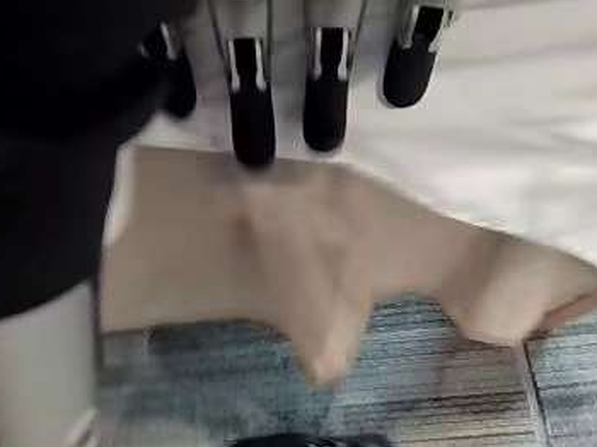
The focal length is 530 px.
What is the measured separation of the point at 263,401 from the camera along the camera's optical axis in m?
0.623

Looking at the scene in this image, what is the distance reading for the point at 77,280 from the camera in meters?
0.077

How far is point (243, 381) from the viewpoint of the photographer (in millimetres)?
630

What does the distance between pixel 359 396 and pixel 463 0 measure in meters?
0.559

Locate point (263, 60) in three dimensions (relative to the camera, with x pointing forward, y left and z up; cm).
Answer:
(14.2, 0.9, 4.3)

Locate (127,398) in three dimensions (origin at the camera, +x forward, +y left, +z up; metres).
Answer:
(0.624, 0.196, -0.201)

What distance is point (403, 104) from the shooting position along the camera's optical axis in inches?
5.97

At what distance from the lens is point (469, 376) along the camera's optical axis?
62.2 cm

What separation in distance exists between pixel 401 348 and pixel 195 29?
1.827ft

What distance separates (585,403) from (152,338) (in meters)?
0.510

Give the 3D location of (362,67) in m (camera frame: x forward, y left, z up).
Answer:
(0.153, -0.019, 0.045)

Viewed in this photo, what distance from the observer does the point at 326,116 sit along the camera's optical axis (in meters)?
0.150

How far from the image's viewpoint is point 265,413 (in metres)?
0.619

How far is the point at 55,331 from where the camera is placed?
3.07 inches

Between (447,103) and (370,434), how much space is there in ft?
1.712

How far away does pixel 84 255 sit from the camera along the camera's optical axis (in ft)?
0.250

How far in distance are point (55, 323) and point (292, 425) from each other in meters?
0.583
